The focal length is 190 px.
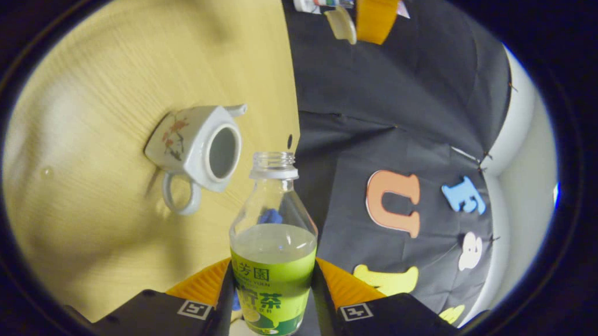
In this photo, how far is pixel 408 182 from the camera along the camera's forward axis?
0.83 meters

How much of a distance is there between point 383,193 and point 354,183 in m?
0.15

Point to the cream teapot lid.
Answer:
(340, 24)

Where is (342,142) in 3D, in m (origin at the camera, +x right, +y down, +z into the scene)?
(0.232, -0.154, 0.958)

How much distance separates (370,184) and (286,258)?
777mm

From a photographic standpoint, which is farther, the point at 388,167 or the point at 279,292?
the point at 388,167

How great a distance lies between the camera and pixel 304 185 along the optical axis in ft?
2.51

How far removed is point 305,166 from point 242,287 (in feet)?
2.43

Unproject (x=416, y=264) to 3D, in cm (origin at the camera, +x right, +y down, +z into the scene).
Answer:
(52.1, 44.4, 57.0)

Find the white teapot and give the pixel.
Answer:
[201,145]

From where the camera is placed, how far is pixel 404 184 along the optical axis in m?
0.82

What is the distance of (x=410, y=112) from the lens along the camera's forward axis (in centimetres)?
89.1

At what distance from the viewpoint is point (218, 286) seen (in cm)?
7.9

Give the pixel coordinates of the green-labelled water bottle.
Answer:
[274, 256]

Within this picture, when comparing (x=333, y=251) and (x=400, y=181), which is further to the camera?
(x=400, y=181)

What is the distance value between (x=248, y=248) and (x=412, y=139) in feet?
4.05

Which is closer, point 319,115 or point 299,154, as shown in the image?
point 299,154

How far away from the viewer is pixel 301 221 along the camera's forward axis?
0.360 ft

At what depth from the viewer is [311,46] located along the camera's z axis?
0.83m

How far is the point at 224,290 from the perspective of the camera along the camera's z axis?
0.08 m
